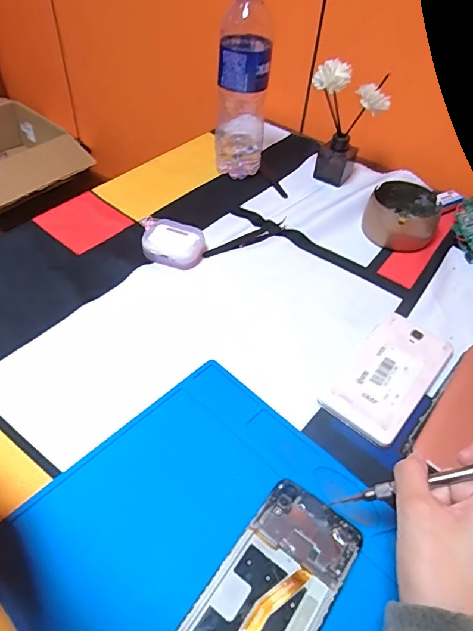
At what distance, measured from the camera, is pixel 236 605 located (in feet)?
0.945

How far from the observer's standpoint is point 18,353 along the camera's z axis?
416mm

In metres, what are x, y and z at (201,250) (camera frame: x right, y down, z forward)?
(-0.040, -0.073, 0.509)

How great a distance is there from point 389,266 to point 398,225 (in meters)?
0.053

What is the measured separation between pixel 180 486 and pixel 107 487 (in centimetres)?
5.5

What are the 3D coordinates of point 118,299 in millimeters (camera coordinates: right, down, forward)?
(-125, -17, 476)

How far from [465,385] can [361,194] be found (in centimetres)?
30.2

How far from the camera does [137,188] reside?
64.3 cm

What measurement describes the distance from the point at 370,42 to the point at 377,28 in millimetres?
19

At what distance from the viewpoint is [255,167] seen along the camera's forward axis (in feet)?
2.118

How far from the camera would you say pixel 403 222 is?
1.766 ft

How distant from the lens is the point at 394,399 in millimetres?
395

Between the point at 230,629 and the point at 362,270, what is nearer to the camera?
the point at 230,629

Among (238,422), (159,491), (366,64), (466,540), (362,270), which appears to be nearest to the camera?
(466,540)

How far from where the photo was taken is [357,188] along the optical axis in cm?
62.9

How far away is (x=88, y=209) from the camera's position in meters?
0.558

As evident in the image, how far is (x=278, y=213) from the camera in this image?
1.938 ft

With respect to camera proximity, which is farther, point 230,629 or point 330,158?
point 330,158

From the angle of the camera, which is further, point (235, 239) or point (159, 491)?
point (235, 239)

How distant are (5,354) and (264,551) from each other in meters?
0.282

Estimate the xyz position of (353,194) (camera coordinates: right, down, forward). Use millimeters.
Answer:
(160, -165, 614)

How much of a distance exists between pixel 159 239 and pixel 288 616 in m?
0.372

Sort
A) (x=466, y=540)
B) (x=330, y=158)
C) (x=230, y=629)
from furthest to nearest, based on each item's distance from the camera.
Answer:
(x=330, y=158) > (x=230, y=629) > (x=466, y=540)
